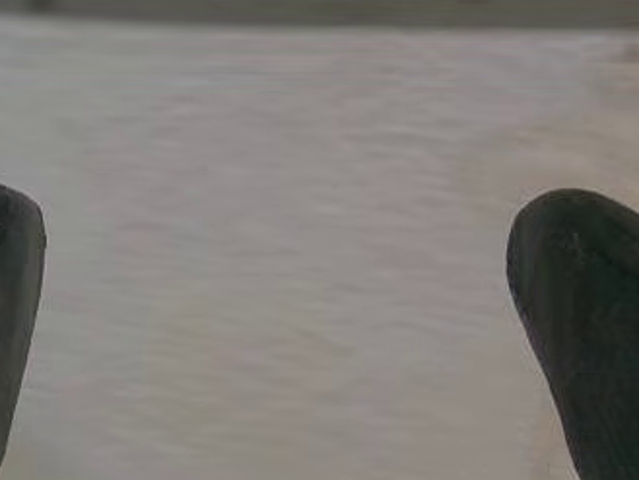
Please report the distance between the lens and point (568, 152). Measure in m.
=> around 0.167 meters
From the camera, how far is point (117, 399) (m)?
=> around 0.206 meters
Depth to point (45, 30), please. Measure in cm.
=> around 14.9 centimeters
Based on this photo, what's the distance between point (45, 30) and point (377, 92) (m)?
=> around 0.068 meters
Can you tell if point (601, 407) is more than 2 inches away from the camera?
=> yes
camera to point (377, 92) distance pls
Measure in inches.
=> around 6.2 inches
